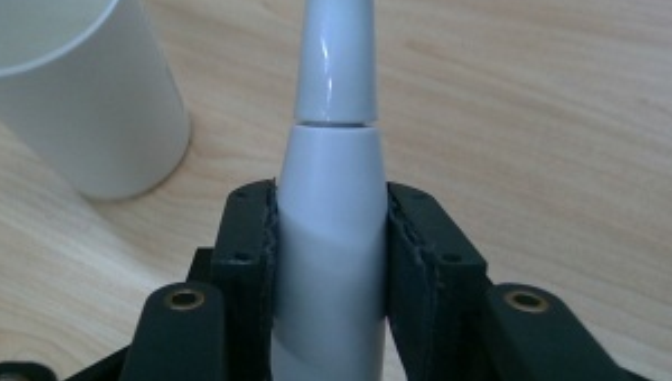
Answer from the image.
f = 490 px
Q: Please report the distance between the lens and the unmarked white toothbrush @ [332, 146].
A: It's roughly 8.7 centimeters from the lens.
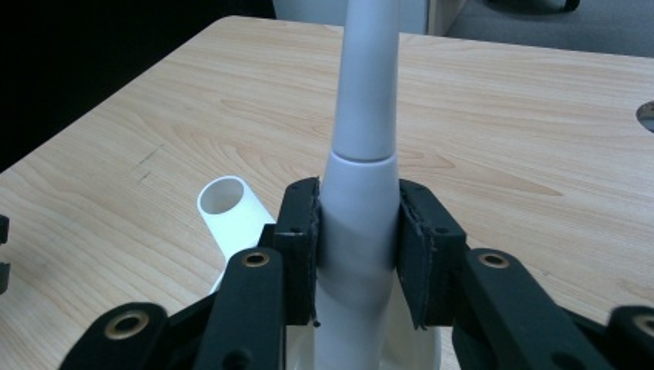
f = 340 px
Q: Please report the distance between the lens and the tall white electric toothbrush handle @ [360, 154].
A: It's roughly 8.0 centimeters from the lens.
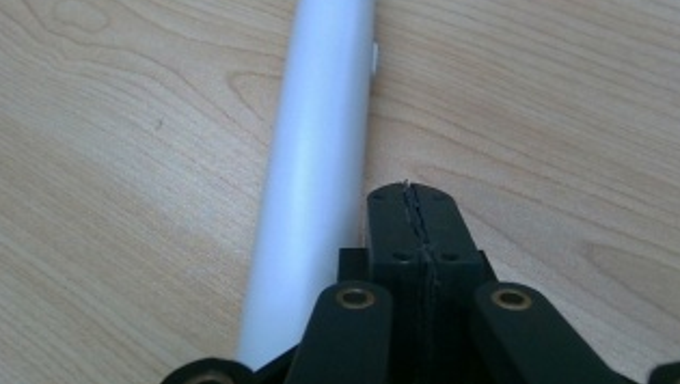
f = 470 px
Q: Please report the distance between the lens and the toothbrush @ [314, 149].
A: It's roughly 12.2 centimeters from the lens.
